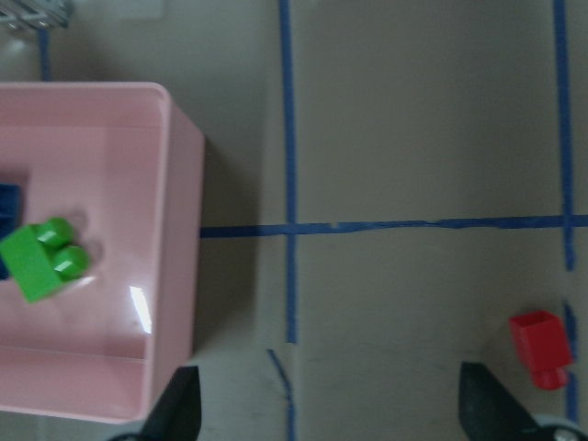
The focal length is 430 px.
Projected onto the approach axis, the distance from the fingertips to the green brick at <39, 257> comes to 0.222 meters.
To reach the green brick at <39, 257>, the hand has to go left.
